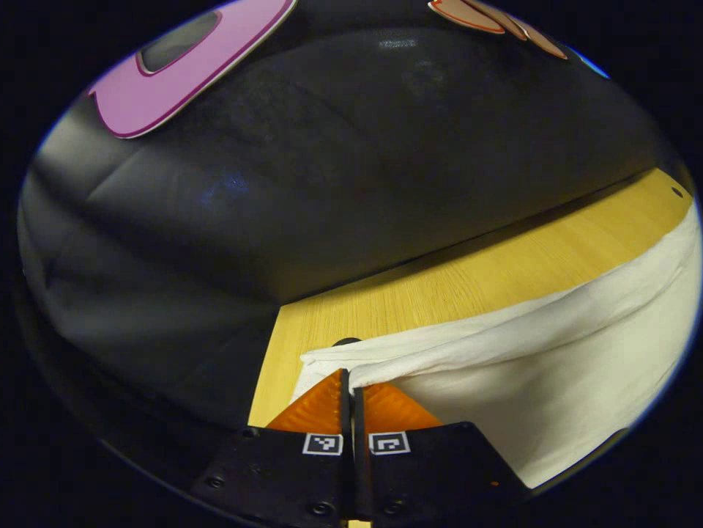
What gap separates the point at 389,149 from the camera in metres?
0.147

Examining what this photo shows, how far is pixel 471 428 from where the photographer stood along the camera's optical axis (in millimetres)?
52

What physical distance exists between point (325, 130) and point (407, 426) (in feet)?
0.633

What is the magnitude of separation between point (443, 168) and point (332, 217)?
99 mm

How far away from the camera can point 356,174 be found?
0.528ft

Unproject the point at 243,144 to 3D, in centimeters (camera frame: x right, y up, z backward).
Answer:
(-8.0, 10.1, -13.9)

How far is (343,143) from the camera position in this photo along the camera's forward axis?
144 mm

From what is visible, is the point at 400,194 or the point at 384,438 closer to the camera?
the point at 384,438

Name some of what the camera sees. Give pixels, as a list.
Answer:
- white trousers [545,366]
- wooden table [471,279]

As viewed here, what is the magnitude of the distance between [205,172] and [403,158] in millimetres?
155

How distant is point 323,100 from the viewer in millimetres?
121

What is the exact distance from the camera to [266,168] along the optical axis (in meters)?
0.155

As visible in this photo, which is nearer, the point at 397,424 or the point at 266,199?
the point at 397,424

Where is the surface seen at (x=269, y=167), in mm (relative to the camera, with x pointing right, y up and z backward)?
(-62, 82, -154)

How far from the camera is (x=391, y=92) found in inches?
4.56

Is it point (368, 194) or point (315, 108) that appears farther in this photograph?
point (368, 194)

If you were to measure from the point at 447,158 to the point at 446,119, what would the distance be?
0.113 ft

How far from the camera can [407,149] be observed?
0.481ft
